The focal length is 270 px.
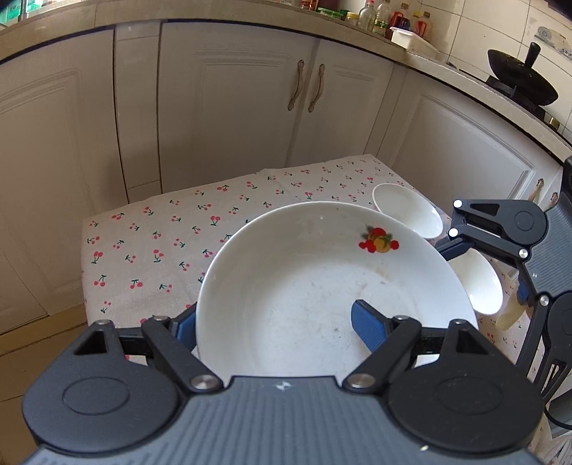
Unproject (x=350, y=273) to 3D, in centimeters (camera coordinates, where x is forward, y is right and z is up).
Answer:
(18.4, 4.7, -2.3)

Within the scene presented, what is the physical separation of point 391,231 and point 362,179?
0.298 m

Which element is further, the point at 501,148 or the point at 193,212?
the point at 501,148

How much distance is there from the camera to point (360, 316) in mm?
137

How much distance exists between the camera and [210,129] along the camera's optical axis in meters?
0.551

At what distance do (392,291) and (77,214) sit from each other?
0.618 metres

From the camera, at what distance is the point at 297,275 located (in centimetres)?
17.5

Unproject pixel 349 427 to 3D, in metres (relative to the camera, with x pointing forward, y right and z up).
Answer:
(0.040, 0.012, -0.035)

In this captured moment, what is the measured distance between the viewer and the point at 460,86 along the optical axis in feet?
1.766

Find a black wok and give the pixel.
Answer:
(522, 77)

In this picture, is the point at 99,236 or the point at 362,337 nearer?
the point at 362,337

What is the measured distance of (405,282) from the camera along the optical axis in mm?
185

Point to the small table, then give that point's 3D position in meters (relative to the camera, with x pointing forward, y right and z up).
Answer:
[172, 236], at (0.288, -0.128, 0.005)

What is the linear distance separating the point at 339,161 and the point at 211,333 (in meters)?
0.441

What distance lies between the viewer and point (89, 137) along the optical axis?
38.4cm

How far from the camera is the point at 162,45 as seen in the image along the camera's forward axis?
1.156 feet

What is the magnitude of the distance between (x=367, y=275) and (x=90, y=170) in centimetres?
54.4

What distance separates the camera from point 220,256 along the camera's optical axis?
0.143 m

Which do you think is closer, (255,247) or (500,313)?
(255,247)
